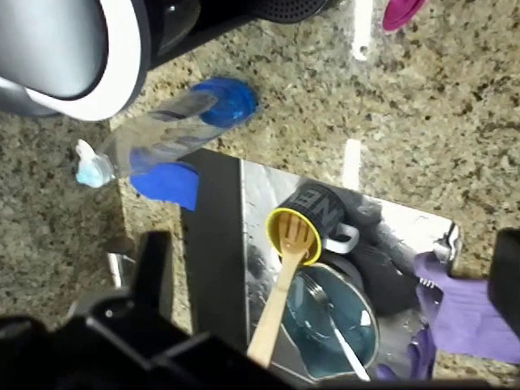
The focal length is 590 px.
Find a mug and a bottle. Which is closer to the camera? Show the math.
Mug: at (313, 203), depth ~ 86.6 cm
Bottle: at (159, 136), depth ~ 64.0 cm
Depths: 64.0 < 86.6
Closer to the camera: bottle
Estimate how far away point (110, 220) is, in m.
0.95
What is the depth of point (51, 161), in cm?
82.0
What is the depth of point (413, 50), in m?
0.57
